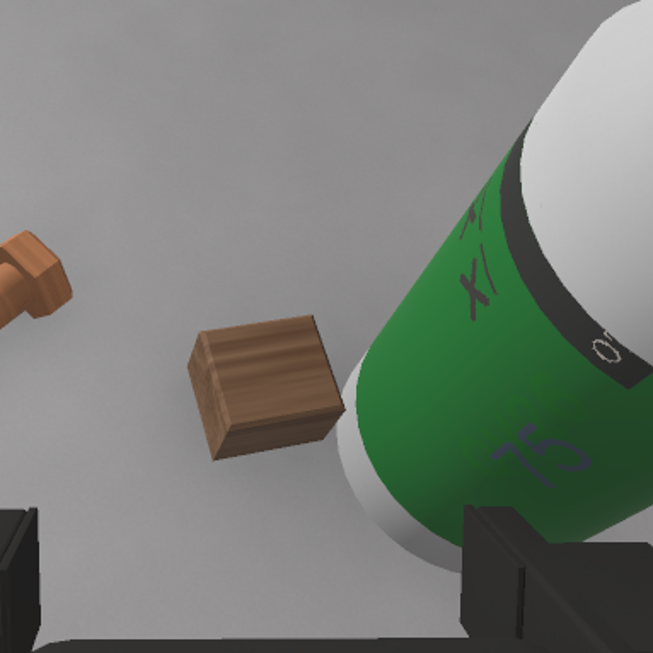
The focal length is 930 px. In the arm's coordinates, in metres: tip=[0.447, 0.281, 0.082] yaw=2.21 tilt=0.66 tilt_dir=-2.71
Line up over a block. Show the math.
Block: pixel (263, 386)
Spot straight below the gripper: (214, 607)
Offset right in the image: about 0.008 m
Offset up in the image: about 0.043 m
Image right, in the arm's axes = (cos(yaw), sin(yaw)) = (cos(2.21), sin(2.21)) = (-0.597, 0.803)
Image up, in the arm's axes = (-sin(yaw), cos(yaw)) = (-0.803, -0.597)
Move = offset right * image right + offset up * image up = 0.008 * (-0.597, 0.803) + 0.043 * (-0.803, -0.597) = (-0.039, -0.019) m
New position = tip + move = (0.447, 0.281) + (-0.039, -0.019) = (0.408, 0.262) m
Distance to move = sqrt((-0.039)^2 + (-0.019)^2) = 0.043 m
Lined up before the move (within 0.02 m)? 0.043 >= 0.02, so no
